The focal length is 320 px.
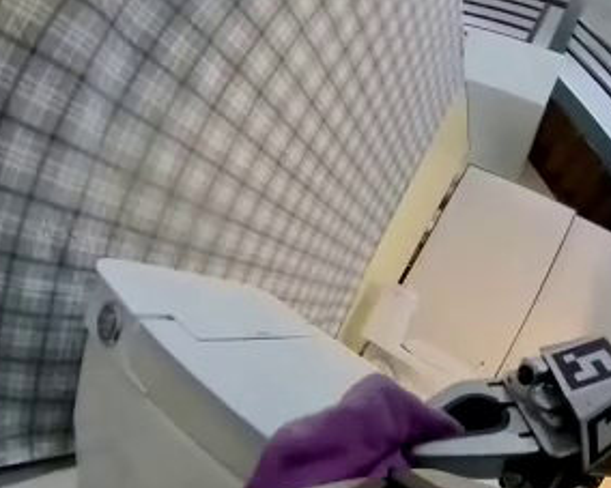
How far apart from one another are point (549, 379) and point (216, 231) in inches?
26.17

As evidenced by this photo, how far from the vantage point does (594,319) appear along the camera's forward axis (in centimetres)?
155.7

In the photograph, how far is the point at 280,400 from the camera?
0.30m

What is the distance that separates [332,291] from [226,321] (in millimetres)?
951

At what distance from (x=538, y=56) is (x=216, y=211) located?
10.089 feet

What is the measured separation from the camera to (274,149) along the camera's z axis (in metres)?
0.76

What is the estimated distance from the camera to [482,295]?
6.302ft

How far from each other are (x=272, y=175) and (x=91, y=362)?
55.1cm

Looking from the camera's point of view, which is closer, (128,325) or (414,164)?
(128,325)

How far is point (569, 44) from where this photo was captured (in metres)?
2.29

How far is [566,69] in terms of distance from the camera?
2.29 meters

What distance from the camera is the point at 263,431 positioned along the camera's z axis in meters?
0.24

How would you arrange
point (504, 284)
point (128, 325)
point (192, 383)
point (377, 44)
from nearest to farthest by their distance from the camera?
point (192, 383)
point (128, 325)
point (377, 44)
point (504, 284)

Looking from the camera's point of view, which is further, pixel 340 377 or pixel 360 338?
pixel 360 338

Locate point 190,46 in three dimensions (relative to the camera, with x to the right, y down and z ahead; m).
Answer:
(-0.193, -0.321, 0.515)

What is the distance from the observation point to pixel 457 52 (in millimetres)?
1327

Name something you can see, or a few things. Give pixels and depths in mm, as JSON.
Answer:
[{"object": "cloth", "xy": [336, 437], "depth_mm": 202}, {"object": "toilet", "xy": [196, 364], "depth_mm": 292}]

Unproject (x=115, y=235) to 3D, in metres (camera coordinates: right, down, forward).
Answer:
(-0.320, -0.024, 0.541)
